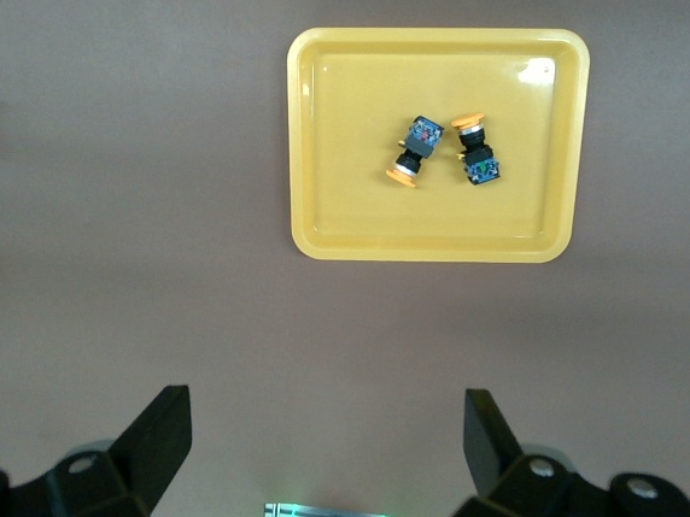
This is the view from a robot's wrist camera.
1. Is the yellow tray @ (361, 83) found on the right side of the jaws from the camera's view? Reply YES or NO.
YES.
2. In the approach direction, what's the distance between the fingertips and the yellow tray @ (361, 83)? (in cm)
40.9 cm.
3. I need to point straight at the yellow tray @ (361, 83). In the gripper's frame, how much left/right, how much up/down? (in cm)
Right: 1.3 cm and up: 18.6 cm.
